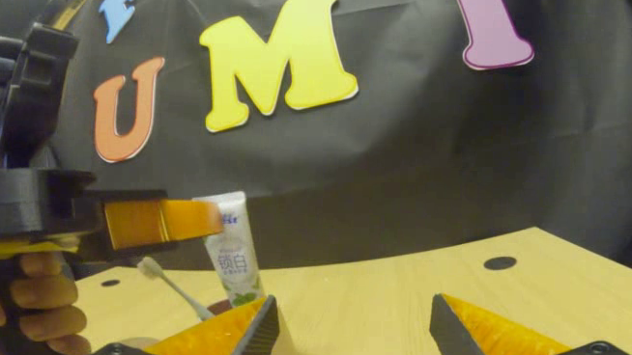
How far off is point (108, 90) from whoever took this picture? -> Around 0.781 meters.
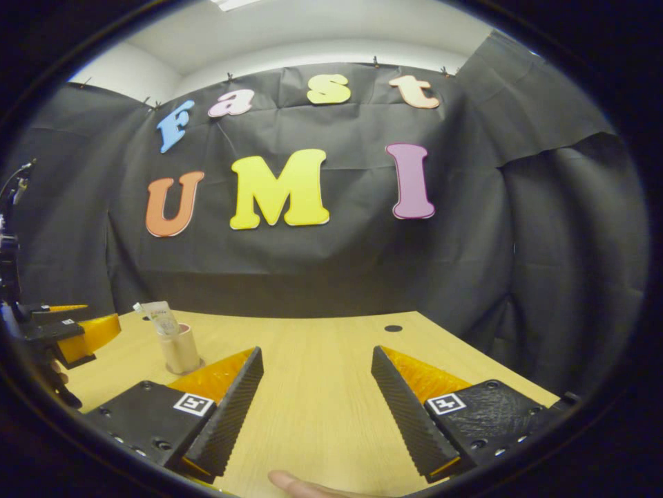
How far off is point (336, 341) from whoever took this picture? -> Around 0.529 meters.
